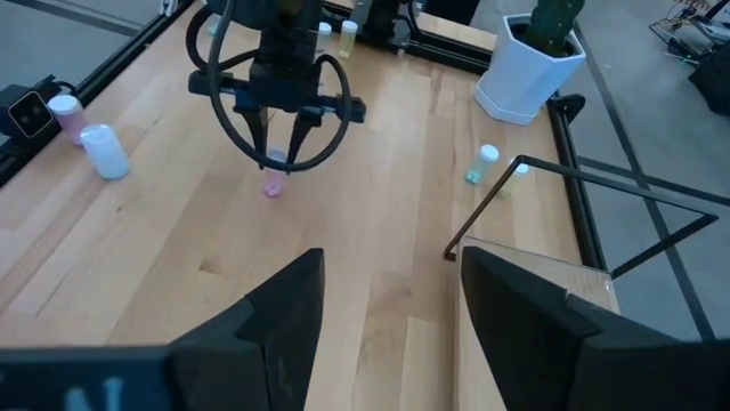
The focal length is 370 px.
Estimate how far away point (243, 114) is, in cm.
38.4
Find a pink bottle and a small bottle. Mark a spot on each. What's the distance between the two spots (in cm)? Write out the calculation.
Pink bottle: at (66, 109), depth: about 41.3 cm
Small bottle: at (487, 158), depth: about 51.9 cm
Gap across the image: about 50.7 cm
Depth gap = 51.9 - 41.3 = 10.6 cm
Total distance = sqrt(gap across the image^2 + depth gap^2) = sqrt(50.7^2 + 10.6^2) = 51.8 cm
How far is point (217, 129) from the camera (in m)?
0.522
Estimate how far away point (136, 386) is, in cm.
3.6
